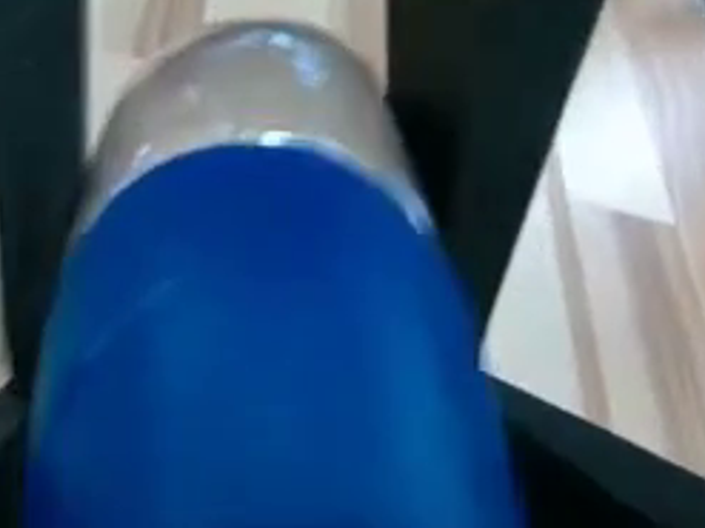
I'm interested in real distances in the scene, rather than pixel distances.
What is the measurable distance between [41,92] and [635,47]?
37.7 centimetres

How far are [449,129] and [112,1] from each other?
243 millimetres

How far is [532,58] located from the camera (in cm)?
9.2

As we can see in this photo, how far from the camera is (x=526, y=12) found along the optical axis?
0.091 metres

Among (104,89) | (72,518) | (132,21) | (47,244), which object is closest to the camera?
(72,518)

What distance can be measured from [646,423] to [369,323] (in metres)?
0.242

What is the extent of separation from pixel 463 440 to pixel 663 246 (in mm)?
293

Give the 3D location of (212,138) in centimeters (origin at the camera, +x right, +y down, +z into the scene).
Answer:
(-1.2, -1.1, 7.8)

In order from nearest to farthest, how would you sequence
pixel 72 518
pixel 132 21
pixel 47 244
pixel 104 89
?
pixel 72 518
pixel 47 244
pixel 104 89
pixel 132 21

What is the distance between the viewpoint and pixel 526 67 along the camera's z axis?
0.303 ft

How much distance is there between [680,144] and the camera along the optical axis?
1.274 feet

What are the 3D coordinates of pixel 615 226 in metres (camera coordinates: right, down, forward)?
(0.087, -0.013, 0.342)

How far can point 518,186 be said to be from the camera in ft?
0.314

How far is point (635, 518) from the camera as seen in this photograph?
2.95 inches

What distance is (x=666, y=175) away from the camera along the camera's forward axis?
37.3 centimetres

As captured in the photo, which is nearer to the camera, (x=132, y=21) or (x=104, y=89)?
(x=104, y=89)

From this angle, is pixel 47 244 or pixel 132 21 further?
pixel 132 21

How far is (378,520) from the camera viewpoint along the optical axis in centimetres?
6.2

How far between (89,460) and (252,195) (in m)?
0.024

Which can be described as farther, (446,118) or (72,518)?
(446,118)

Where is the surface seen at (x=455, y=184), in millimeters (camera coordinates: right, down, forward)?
(9, -8, 95)

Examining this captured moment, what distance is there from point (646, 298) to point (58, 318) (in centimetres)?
27.8

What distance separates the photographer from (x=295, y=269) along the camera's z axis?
7.0cm
